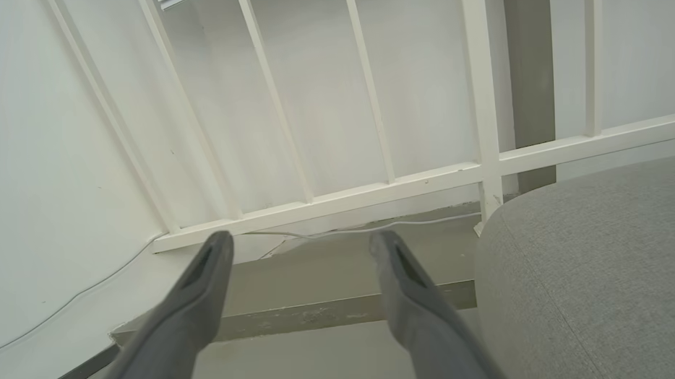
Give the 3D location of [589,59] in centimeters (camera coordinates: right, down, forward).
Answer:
(46.0, -23.8, 71.0)

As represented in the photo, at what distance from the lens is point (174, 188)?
3.038 ft

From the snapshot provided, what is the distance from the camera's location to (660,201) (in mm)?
366

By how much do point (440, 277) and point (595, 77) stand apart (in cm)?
47.0

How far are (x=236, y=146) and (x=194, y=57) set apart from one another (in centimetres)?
26.4

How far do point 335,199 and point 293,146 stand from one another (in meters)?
0.157

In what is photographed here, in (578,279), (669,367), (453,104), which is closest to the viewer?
(669,367)

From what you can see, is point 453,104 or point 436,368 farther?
point 453,104

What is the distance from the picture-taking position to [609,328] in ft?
0.935

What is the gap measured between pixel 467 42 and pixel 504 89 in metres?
0.328

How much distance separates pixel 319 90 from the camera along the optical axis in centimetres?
98.5

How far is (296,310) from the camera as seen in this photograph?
78.7cm

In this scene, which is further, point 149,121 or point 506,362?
point 149,121

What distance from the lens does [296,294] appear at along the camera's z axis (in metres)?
0.822

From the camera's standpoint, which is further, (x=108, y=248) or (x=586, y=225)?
(x=108, y=248)

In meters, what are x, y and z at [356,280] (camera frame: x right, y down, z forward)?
(0.045, 0.212, 0.819)

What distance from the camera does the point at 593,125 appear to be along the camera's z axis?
2.445ft

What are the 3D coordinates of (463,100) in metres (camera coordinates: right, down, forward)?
(0.326, -0.230, 0.980)

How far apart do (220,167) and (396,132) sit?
0.494 metres

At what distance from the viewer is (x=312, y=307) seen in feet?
2.562

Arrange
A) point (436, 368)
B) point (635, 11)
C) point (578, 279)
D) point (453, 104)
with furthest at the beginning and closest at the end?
point (453, 104) → point (635, 11) → point (578, 279) → point (436, 368)

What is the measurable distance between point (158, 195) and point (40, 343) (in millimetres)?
470

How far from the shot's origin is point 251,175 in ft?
3.499
